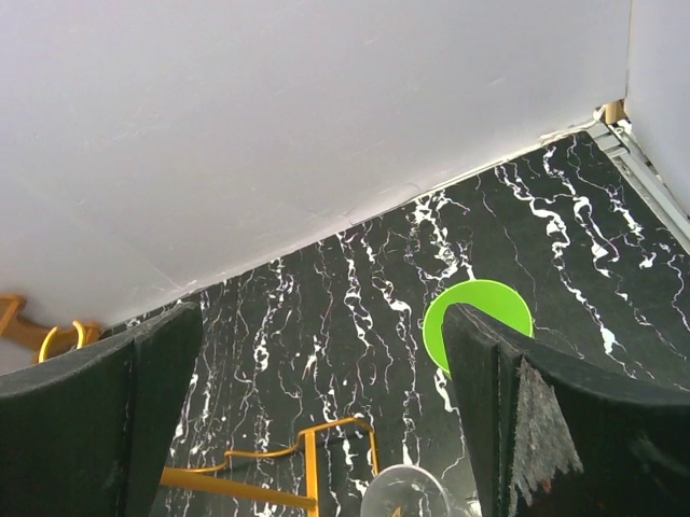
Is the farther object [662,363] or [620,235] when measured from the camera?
[620,235]

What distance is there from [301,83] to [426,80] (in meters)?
0.162

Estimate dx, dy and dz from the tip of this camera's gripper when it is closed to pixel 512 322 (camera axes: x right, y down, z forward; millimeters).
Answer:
(140, 31, 185)

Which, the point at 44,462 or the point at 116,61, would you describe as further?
the point at 116,61

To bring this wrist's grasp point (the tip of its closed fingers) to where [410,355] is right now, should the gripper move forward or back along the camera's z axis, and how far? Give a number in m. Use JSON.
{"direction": "forward", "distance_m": 0.369}

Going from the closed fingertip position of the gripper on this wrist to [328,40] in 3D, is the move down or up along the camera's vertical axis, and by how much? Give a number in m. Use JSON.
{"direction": "up", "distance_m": 0.281}

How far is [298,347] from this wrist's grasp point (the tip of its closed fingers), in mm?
468

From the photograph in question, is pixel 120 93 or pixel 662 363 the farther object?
pixel 120 93

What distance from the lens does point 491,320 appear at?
0.121 metres

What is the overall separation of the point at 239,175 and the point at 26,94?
272mm

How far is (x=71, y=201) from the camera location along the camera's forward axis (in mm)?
638

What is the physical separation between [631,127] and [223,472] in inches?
28.30

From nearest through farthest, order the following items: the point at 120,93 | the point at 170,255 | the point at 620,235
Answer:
the point at 620,235
the point at 120,93
the point at 170,255

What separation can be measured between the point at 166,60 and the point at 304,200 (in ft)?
0.879

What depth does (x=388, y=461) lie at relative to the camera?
1.506 feet

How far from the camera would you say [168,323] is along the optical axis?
11.9 cm

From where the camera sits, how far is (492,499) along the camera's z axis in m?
0.107

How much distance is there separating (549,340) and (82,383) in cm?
46.6

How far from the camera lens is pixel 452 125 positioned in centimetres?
59.9

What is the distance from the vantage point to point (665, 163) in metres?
0.520

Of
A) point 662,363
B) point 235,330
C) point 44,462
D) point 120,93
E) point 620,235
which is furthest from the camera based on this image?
point 235,330

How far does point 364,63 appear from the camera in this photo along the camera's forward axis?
0.526m

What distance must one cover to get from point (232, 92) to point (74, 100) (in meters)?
0.196

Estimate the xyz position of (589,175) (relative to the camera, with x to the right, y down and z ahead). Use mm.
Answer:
(316, -114, 546)

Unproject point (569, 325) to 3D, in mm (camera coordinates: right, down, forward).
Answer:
(241, 68, 454)

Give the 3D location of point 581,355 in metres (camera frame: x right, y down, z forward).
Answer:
(0.242, 0.096, 0.432)

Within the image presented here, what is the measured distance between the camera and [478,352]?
0.116 meters
